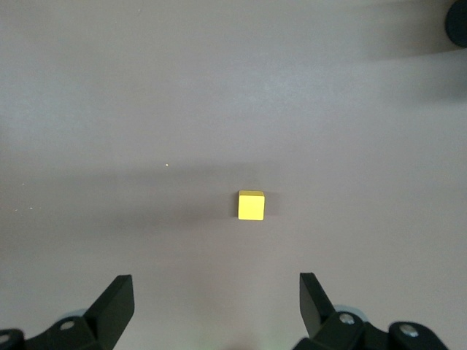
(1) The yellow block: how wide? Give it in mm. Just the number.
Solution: 49
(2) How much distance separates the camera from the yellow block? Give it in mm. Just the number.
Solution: 547
